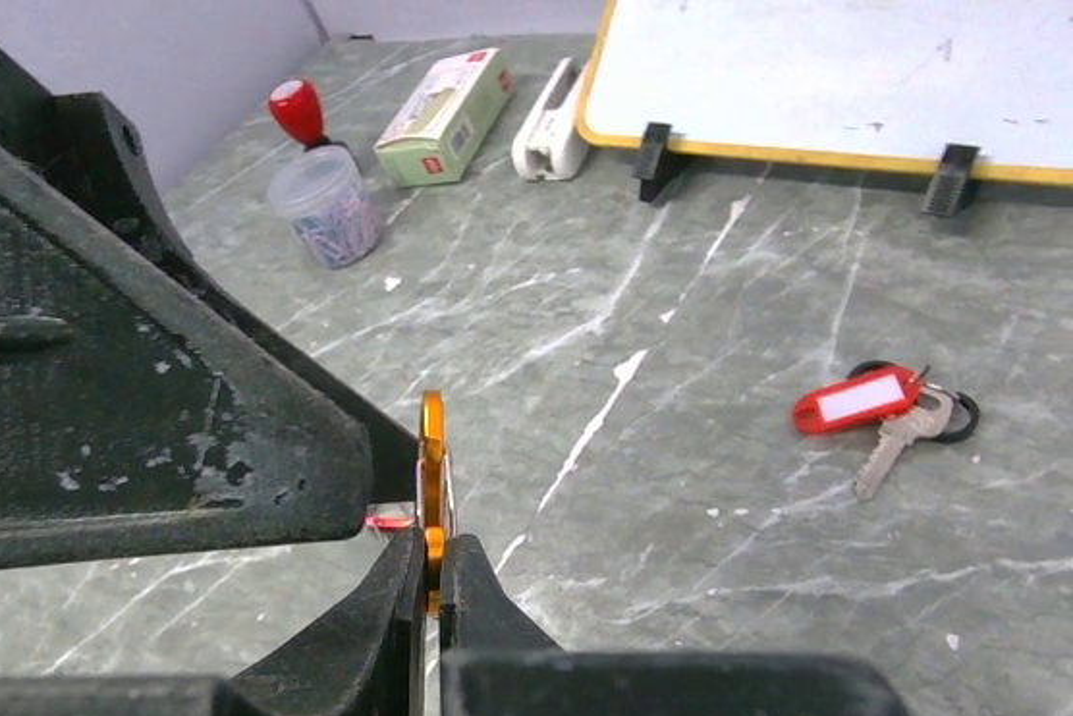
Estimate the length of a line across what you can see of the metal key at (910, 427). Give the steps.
Real span ≈ 4.7 cm
Opposite edges: (857, 476), (947, 394)
Span in the image = √((947 − 857)² + (476 − 394)²) = 122 px
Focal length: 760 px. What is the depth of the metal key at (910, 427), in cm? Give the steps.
Depth = focal length × real span ÷ span in the image = 760 × 4.7 ÷ 122 = 29.3 cm
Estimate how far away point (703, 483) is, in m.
0.318
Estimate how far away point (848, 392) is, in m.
0.308
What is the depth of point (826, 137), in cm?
36.9
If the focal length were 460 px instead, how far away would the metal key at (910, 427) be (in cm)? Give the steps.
Depth = focal length × real span ÷ span in the image = 460 × 4.7 ÷ 122 = 17.7 cm
